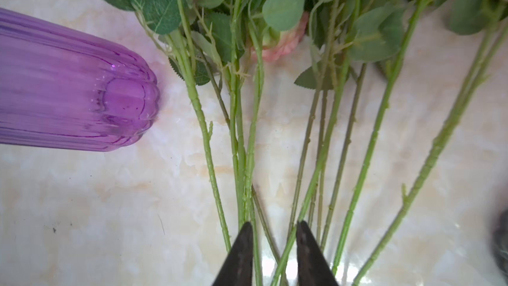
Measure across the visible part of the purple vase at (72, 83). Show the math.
Actual size ~ 9.2 cm
Edges: (67, 148), (77, 31)
Size in the image = sqrt((77 - 67)**2 + (148 - 31)**2) = 117 px
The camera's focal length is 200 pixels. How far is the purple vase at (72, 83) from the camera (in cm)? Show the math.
Distance = focal length * actual size / size in the image = 200 * 9.2 / 117 = 15.7 cm
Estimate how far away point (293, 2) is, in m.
0.137
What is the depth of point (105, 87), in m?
0.165
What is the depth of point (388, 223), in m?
0.182
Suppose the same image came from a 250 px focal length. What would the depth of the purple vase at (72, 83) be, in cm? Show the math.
Distance = focal length * actual size / size in the image = 250 * 9.2 / 117 = 19.7 cm
